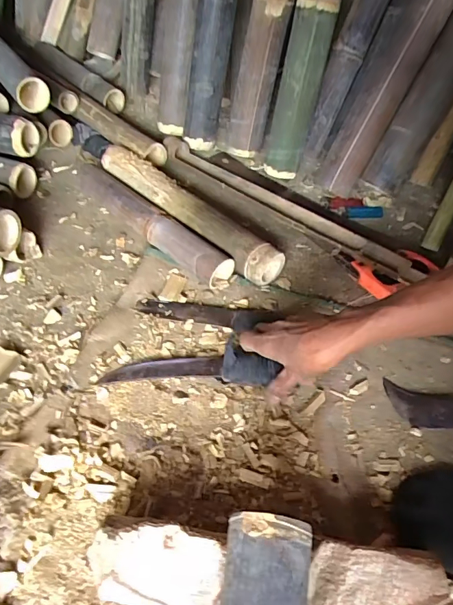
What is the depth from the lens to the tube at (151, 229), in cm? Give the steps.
Edge pixels: (79, 175), (229, 279)
Physical size parallel to the image plane: about 31.8 cm
Apparent size = sqrt((229 - 79)^2 + (279 - 175)^2) = 183 px
Focal length: about 440 px
Depth = focal length * physical size / apparent size = 440 * 31.8 / 183 = 76.5 cm
